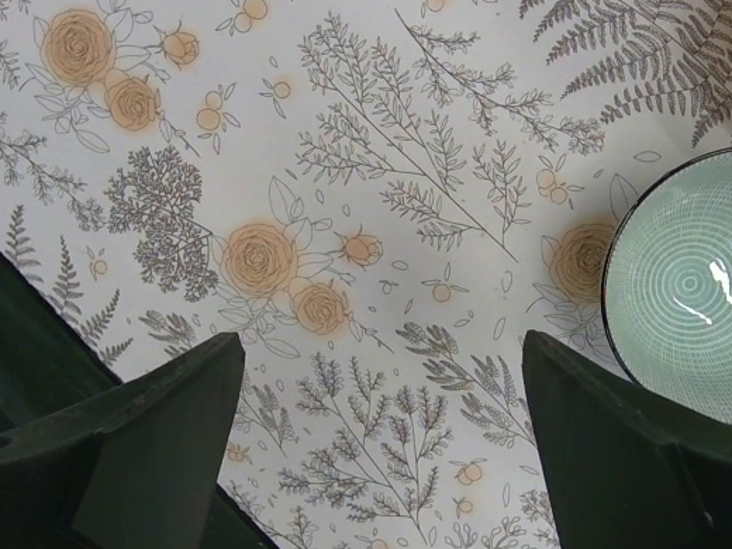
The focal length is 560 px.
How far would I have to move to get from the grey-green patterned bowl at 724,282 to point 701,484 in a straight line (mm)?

227 millimeters

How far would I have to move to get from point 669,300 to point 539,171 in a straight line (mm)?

87 millimeters

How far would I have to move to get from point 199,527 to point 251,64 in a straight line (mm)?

231 millimeters

